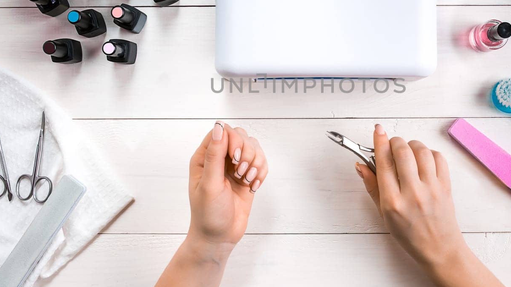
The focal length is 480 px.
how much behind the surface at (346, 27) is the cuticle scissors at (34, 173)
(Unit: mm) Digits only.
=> 78
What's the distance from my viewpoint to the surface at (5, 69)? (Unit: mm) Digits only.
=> 530
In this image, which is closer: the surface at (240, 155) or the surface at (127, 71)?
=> surface at (240, 155)
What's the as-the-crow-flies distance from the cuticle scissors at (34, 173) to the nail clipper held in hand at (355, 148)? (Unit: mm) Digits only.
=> 341
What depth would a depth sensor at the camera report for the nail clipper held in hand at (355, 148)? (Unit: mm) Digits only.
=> 492
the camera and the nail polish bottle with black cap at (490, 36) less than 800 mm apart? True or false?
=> true
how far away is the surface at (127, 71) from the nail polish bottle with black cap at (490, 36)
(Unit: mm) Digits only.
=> 396
